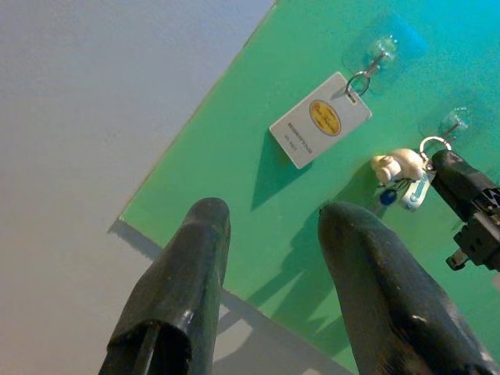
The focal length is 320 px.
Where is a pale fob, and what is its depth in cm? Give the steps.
Position in the image: (401, 163)
Edges: (395, 150), (399, 179)
Span in the image = sqrt((399 - 395)**2 + (179 - 150)**2) = 29 px
Physical span ~ 2.6 cm
Distance from the camera = focal length * physical span / span in the image = 320 * 2.6 / 29 = 28.7 cm
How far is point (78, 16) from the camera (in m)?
0.27
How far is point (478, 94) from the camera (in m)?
0.28
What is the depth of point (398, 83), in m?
0.27
